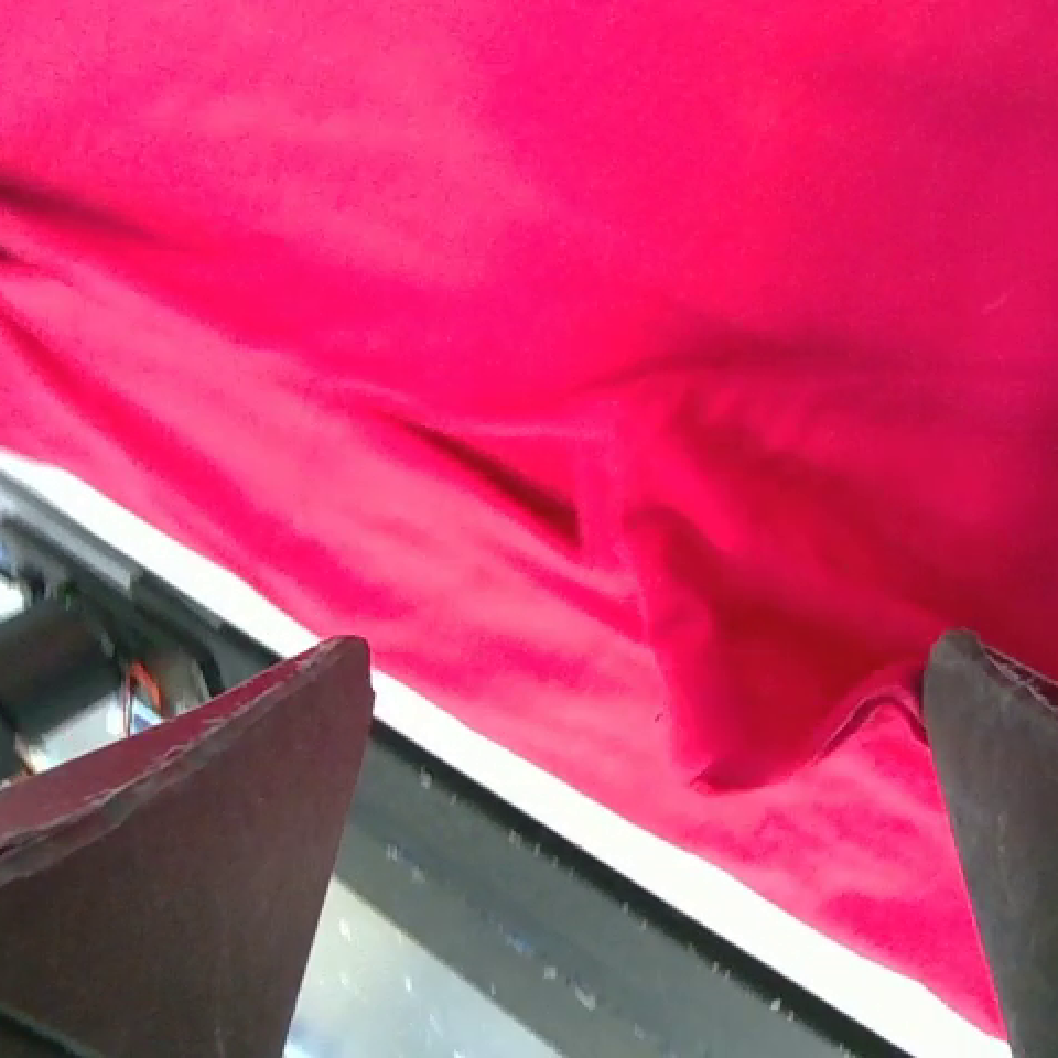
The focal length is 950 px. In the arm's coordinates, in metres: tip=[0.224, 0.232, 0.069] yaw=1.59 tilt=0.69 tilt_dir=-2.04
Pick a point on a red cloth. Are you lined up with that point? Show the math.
Red cloth: pixel (684, 347)
Spot straight below the gripper: (798, 501)
Gap right in the image ≈ -0.028 m
Gap up in the image ≈ 0.026 m
Image right, in the arm's axes = (cos(yaw), sin(yaw)) = (cos(1.59), sin(1.59)) = (-0.019, 1.000)
Image up, in the arm's axes = (-sin(yaw), cos(yaw)) = (-1.000, -0.019)
Move = gap right · image right + gap up · image up = -0.028 · (-0.019, 1.000) + 0.026 · (-1.000, -0.019) = (-0.025, -0.028) m
New position = tip + move = (0.224, 0.232) + (-0.025, -0.028) = (0.199, 0.204) m
Length of the move = √((-0.025)² + (-0.028)²) = 0.038 m
Lined up (within 0.02 m)? 0.038 ≥ 0.02, so no
